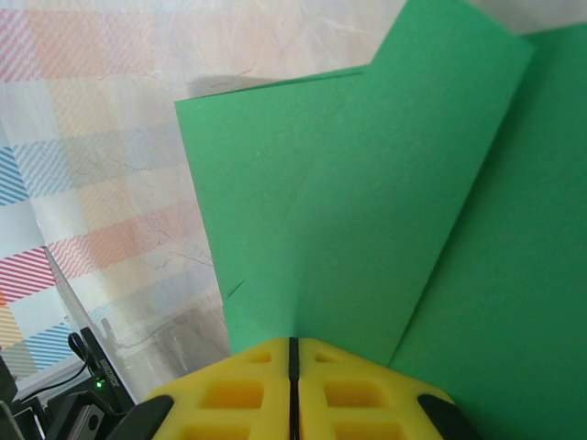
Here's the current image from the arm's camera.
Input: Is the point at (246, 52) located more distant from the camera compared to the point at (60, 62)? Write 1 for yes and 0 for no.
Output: 0
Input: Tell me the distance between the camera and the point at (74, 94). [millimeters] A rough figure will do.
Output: 175
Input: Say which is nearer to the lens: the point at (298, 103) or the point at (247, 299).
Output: point at (298, 103)
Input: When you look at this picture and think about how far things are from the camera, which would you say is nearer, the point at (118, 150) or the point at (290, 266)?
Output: point at (290, 266)
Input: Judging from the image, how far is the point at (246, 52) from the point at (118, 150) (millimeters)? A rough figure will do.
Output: 101
